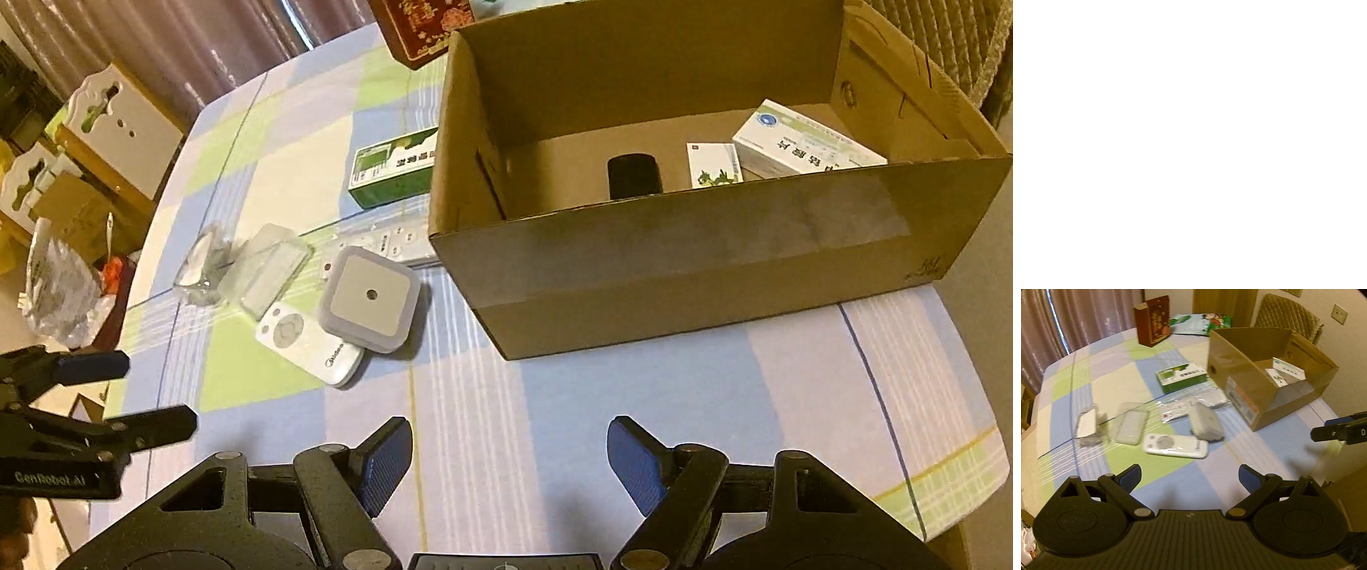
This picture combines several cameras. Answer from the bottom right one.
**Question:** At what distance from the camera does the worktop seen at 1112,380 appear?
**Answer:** approx. 393 millimetres

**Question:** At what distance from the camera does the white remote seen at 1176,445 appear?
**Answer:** approx. 282 millimetres

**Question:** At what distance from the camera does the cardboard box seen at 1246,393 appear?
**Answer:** approx. 292 millimetres

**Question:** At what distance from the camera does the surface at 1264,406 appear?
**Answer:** approx. 257 millimetres

